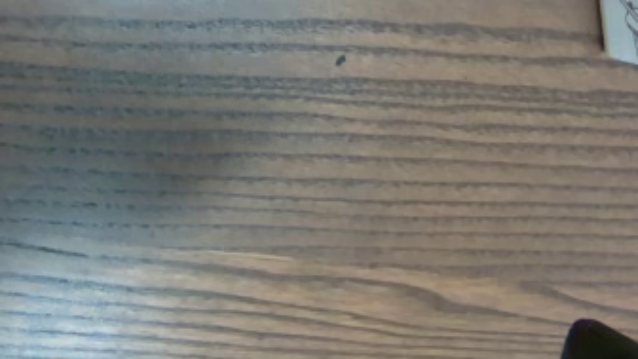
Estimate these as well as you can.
Q1. closer to camera: the spot at x=498, y=16 or the spot at x=388, y=302?
[a] the spot at x=388, y=302
[b] the spot at x=498, y=16
A1. b

Q2. closer to camera: the spot at x=109, y=289 or the spot at x=602, y=92?
[a] the spot at x=109, y=289
[b] the spot at x=602, y=92
A2. a

Q3. Depth to the spot at x=350, y=143, please.
[a] 10.8 cm
[b] 19.5 cm
A3. b

Q4. Please report the distance between the lens and the spot at x=390, y=46.
[a] 27.5 cm
[b] 18.6 cm
A4. b

